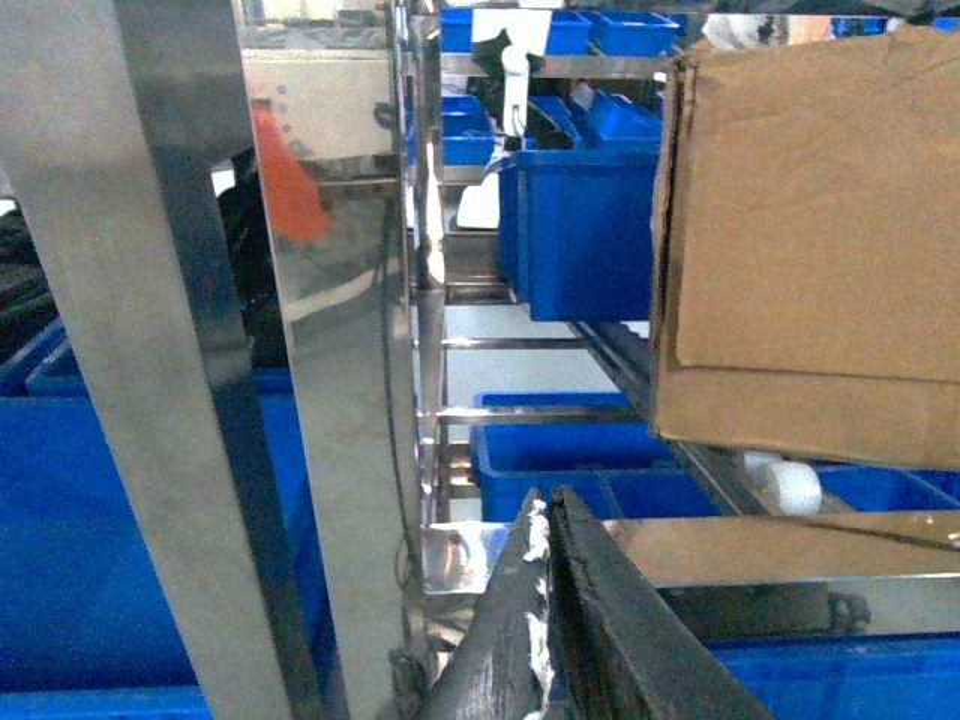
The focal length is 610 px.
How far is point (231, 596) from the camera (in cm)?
22.6
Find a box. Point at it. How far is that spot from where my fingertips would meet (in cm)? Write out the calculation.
Where the fingertips would meet: pixel (549, 511), depth ≈ 10.0 cm
Box: pixel (807, 308), depth ≈ 30.5 cm
Ahead = object depth - fingertip depth = 30.5 - 10.0 = 20.5 cm
Right of the fingertips ≈ 14.8 cm
Down from the fingertips ≈ -5.6 cm
Total distance = √(ahead² + right² + down²) = √(20.5² + 14.8² + (-5.6)²) = 25.9 cm
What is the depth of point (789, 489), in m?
0.319
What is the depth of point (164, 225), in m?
0.159
